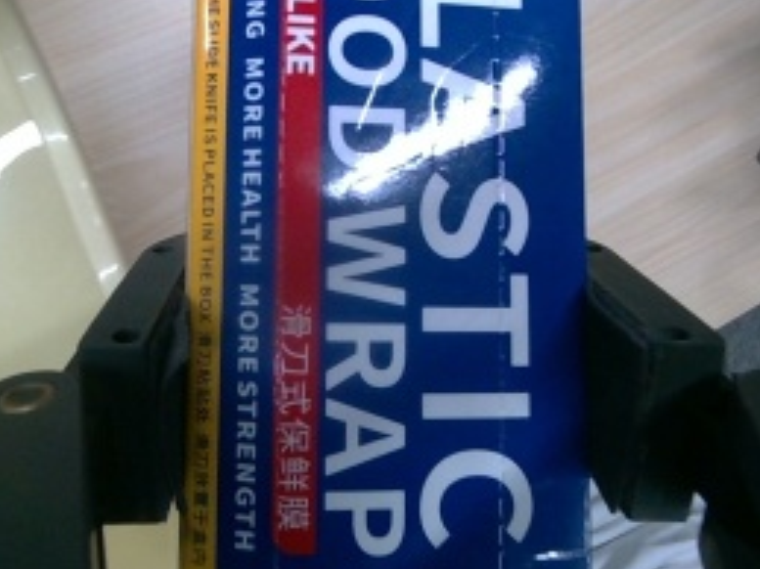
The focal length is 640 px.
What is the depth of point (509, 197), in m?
0.09
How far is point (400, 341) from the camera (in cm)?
8.3
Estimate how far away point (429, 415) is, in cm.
8.3
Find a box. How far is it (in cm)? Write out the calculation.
Pixel: (388, 230)
Endpoints: (189, 237), (582, 237)
Apparent size = 582 − 189 = 393 px
True size ≈ 5.3 cm
Distance from the camera = focal length × true size / apparent size = 640 × 5.3 / 393 = 8.6 cm
